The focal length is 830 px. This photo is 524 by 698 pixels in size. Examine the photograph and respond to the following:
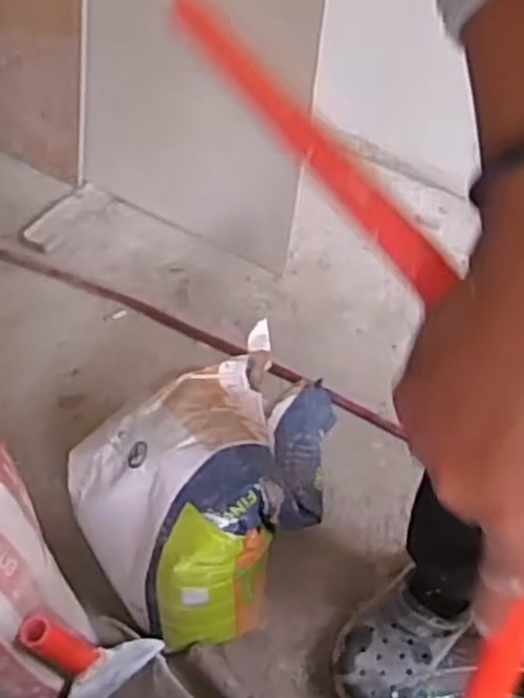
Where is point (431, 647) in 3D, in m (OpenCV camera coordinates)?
(0.198, 0.349, 0.920)

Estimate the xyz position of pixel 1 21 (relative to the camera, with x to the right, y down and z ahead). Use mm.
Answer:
(-416, -508, 1500)

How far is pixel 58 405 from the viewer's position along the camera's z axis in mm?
1246

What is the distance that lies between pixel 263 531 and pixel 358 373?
0.402m

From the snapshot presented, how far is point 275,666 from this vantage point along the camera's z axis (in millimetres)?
971

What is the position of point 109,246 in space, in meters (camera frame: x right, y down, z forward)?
(-0.250, -0.157, 1.453)

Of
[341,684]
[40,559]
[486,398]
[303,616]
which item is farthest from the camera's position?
[303,616]

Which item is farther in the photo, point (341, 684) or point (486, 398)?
point (341, 684)

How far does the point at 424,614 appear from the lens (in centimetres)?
91.8

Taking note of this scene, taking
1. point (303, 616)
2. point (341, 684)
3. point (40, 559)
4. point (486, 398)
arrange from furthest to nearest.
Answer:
point (303, 616) → point (341, 684) → point (40, 559) → point (486, 398)

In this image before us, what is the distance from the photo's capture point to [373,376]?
1.251 m

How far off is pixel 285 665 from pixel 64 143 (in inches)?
38.59

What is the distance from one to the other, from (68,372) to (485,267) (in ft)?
3.462

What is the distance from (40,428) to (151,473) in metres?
0.362

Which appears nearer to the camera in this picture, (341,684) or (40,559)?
(40,559)

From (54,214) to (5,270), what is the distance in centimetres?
13.0

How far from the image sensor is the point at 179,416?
938 mm

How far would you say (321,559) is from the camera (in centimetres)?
109.3

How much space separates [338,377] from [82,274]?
46.1 cm

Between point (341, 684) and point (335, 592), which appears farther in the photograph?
point (335, 592)

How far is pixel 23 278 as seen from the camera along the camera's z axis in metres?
1.414

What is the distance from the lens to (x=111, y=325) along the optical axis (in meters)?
1.341

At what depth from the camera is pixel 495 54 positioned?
307 mm
